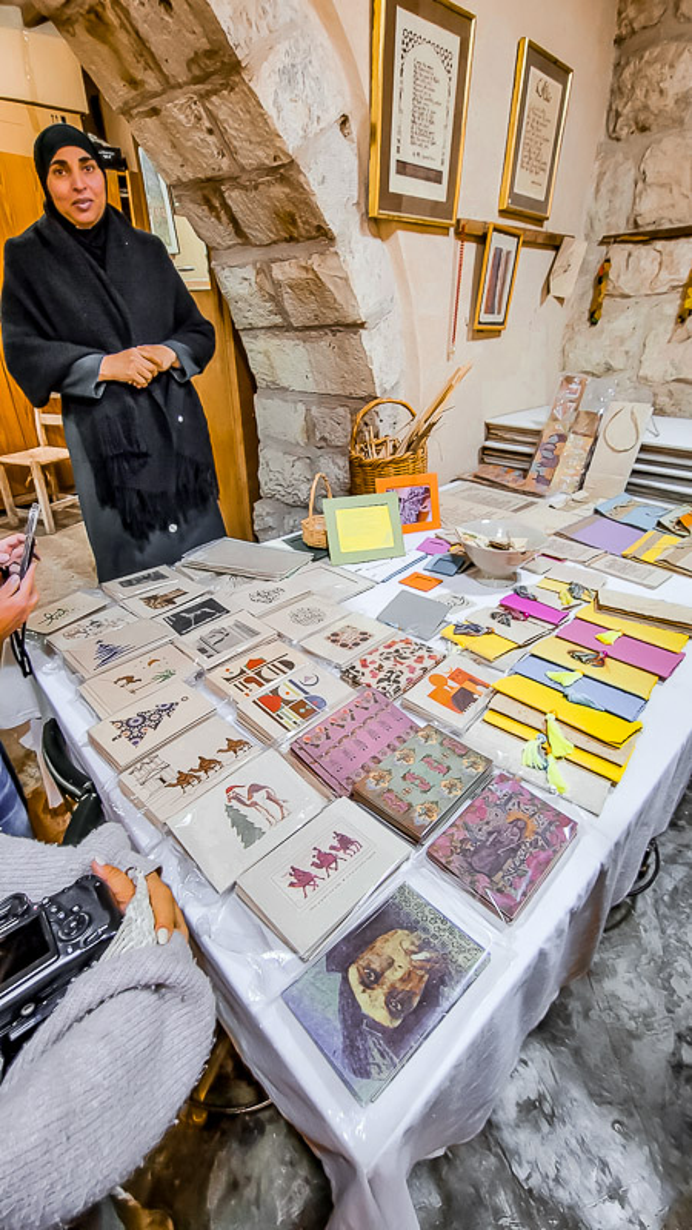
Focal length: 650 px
Which of the yellow envelope @ (568, 709) and the card with camel illustration @ (322, 874) is the physically bigger object? Answer: yellow envelope
Can you tell how far the yellow envelope @ (568, 709) is from the camera in mm? Number only. Answer: 959
Is the pink floral notebook @ (503, 844)'s width bigger than 280 mm? Reply YES or NO. Answer: NO
which of the notebook @ (385, 989) and the pink card @ (623, 649) does the camera see from farther away Answer: pink card
Could you tell me how long the pink card @ (623, 649) is in the real world in mm? Number only. Answer: 202
